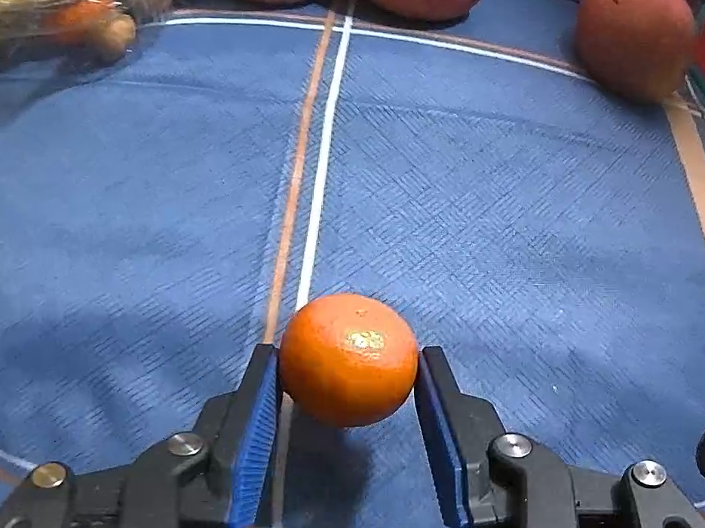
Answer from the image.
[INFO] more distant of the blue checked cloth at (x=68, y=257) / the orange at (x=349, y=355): the blue checked cloth
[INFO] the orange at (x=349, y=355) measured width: 36 mm
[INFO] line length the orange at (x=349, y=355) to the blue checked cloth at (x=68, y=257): 123 mm
